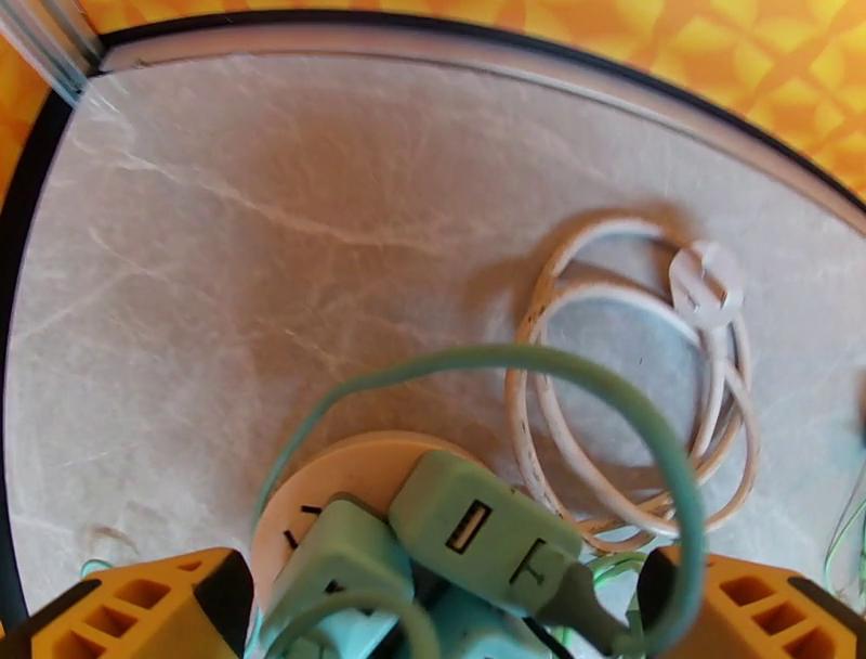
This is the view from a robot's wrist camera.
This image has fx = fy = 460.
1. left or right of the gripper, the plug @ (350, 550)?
left
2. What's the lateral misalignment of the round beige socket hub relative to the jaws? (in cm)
left: 2.2
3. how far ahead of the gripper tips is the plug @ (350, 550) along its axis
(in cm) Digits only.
0.5
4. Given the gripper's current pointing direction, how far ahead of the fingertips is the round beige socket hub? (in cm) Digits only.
3.6
